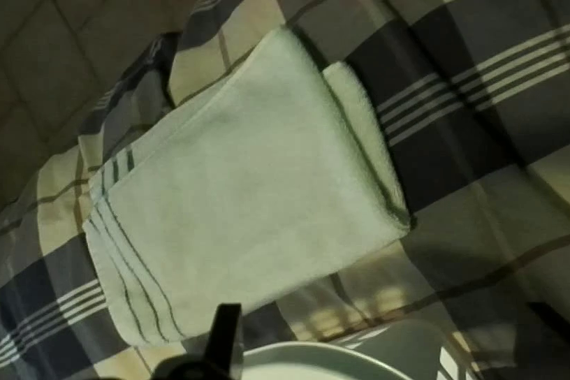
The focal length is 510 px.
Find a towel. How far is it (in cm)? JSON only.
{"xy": [247, 200], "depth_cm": 50.3}
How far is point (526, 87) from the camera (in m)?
0.438
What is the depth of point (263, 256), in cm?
50.5
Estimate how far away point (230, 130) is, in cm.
49.9
